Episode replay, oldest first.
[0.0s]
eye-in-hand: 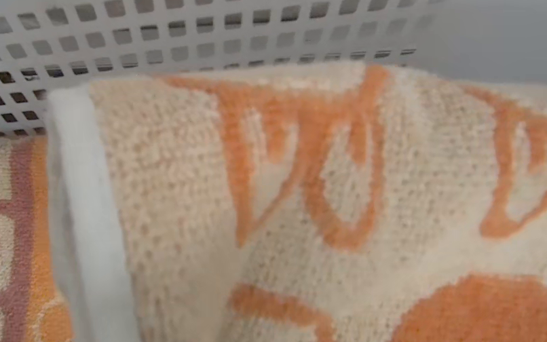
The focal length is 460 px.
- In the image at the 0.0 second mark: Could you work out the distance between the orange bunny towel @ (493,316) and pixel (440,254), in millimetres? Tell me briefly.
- approx 19 millimeters
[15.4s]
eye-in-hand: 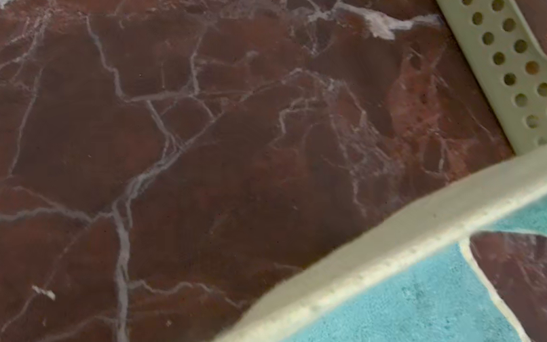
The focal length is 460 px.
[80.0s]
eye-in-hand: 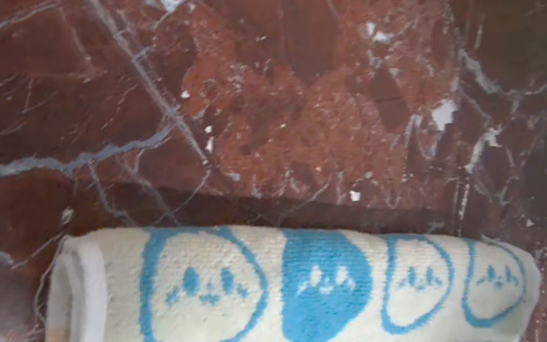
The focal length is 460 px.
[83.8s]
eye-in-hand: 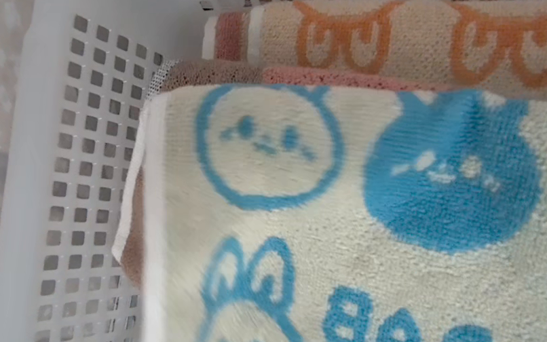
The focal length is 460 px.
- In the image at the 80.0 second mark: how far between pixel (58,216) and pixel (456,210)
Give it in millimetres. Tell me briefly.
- 226 millimeters or so.
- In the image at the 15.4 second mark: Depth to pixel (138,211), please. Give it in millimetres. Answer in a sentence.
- Pixel (138,211) sits about 235 millimeters away.
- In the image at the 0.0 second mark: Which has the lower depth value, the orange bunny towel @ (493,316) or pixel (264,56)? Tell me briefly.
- the orange bunny towel @ (493,316)
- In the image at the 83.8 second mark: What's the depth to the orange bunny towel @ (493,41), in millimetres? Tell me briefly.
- Looks like 200 millimeters.
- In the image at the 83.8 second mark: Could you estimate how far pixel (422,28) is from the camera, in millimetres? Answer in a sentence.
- I'd estimate 204 millimeters.
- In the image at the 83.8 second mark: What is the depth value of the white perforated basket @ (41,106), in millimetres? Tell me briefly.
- 182 millimeters.
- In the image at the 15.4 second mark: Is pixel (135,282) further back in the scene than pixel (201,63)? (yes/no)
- no
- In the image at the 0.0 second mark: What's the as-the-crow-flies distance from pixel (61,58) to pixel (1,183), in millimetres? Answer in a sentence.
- The distance is about 68 millimeters.
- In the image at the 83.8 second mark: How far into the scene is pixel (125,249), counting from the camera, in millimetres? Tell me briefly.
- 218 millimeters from the camera.
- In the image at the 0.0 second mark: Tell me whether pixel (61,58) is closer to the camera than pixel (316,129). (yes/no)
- no
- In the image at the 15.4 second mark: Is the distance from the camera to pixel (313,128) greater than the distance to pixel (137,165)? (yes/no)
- yes
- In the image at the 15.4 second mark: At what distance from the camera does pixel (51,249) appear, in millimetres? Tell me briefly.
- 209 millimeters from the camera.
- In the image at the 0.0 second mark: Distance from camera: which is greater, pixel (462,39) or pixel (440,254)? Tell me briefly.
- Pixel (462,39).
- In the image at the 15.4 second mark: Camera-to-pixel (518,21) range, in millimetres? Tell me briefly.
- Maybe 337 millimeters.
